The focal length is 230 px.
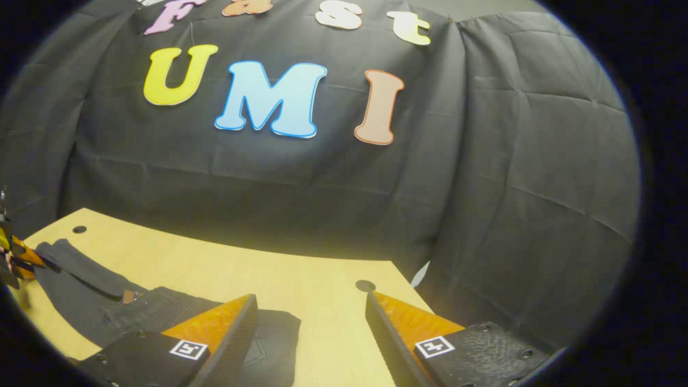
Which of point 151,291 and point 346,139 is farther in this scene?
point 346,139

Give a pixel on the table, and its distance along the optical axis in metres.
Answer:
[326, 286], 0.457 metres

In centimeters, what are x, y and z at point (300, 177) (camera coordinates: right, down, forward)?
(-12.6, -5.3, 63.3)

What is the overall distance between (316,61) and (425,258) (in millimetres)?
922

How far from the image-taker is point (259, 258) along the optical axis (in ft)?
1.646

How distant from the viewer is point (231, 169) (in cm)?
57.6

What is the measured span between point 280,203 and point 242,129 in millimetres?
275

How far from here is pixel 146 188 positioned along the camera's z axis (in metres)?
0.503

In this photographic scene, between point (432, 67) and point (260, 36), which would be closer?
point (260, 36)

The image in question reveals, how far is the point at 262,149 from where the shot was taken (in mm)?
588

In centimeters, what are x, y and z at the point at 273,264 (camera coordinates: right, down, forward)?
(-16.7, 19.8, 48.9)

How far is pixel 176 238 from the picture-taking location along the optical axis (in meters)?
0.463

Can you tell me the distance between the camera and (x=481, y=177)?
2.187 ft

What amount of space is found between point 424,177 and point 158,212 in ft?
3.047

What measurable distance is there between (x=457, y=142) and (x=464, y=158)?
7.9 cm

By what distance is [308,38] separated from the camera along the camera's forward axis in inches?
21.94

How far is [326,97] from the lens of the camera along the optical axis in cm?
61.1

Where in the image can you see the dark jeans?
[147,306]
